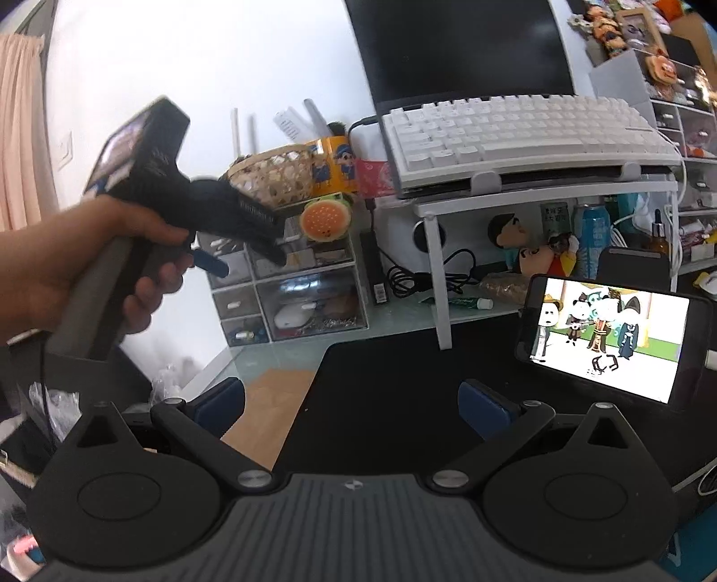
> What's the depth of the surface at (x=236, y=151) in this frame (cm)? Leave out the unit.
49.5
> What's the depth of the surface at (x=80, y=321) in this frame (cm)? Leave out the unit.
14.4
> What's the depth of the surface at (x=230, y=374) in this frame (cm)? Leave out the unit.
39.8
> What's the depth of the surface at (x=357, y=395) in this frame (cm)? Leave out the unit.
29.4
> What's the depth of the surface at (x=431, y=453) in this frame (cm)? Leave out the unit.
20.2
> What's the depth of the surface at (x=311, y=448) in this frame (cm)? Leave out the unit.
23.4
